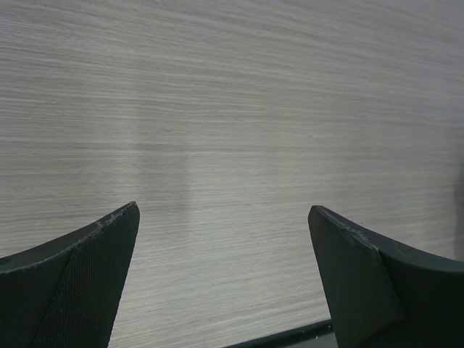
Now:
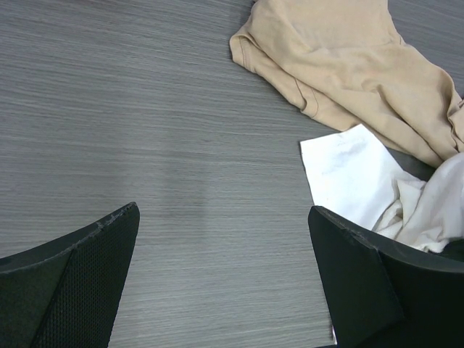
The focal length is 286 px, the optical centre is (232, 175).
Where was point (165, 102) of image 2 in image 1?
[119, 90]
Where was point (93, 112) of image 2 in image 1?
[34, 103]
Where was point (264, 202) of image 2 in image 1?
[232, 192]
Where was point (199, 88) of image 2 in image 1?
[157, 73]
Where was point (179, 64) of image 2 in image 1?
[132, 47]
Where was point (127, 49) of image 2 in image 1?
[71, 29]
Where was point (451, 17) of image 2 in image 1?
out of view
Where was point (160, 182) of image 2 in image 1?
[119, 177]
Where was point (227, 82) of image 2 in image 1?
[187, 65]
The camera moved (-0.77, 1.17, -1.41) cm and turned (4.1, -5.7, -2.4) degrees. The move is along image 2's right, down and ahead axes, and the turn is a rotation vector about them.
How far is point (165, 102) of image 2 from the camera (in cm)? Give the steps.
In image 1: (119, 90)
Lens distortion: small
Without the rotation = (119, 90) rotated by (-4.1, 5.7, 2.4) degrees = (156, 110)
Parallax in x = 156 − 165 = -9 px, too small to triangulate
Depth ≈ 31.7 cm
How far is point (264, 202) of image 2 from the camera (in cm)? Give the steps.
In image 1: (232, 192)
Lens distortion: small
Without the rotation = (232, 192) rotated by (-4.1, 5.7, 2.4) degrees = (259, 213)
Parallax in y = 213 − 202 = 11 px
Pixels from centre = 213 − 175 = 38 px
Depth = (focal length × move down − pixels from centre × move ahead) ÷ parallax = (286 × 1.17 − 38 × (-1.41)) ÷ 11 = (334.62 − (-53.58)) ÷ 11 = 388.2 ÷ 11 = 35.3 cm
